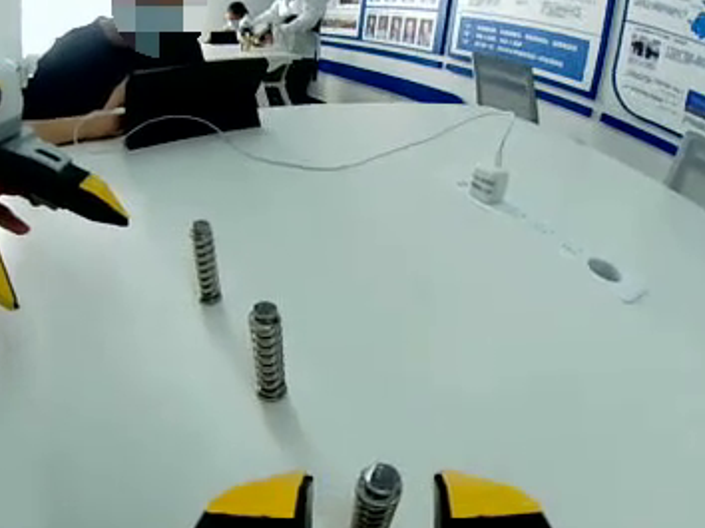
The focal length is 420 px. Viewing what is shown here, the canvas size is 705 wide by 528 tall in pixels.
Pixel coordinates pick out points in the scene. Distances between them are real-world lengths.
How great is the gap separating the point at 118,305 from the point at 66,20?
4617 mm

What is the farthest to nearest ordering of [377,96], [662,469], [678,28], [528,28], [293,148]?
[377,96]
[528,28]
[678,28]
[293,148]
[662,469]

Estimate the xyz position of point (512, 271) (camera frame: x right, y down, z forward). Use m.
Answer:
(0.139, 0.006, 0.346)

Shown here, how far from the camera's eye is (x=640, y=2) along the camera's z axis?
1383 mm

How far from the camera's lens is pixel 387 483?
120 millimetres

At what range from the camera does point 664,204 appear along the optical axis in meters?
0.61

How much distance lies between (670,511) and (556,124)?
235.0 cm

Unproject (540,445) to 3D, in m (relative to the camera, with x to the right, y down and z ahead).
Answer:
(0.101, 0.098, 0.195)

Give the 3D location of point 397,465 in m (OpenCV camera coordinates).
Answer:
(0.021, 0.096, 0.185)

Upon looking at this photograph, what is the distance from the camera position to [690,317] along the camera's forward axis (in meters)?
0.31

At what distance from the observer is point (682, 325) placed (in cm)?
29.6

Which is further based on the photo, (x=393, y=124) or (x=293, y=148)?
(x=393, y=124)

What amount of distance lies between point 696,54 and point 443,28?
1.80 metres

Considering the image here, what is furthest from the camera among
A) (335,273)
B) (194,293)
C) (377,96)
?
(377,96)

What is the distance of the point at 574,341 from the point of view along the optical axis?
0.888 ft

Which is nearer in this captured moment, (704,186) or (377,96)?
(704,186)

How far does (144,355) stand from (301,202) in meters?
0.24

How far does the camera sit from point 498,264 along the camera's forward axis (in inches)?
13.93

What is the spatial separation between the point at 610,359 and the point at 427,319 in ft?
0.46

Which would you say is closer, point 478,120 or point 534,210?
point 534,210

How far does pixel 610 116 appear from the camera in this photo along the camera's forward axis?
5.794ft

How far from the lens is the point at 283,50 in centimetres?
222.9

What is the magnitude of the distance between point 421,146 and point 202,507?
0.60m
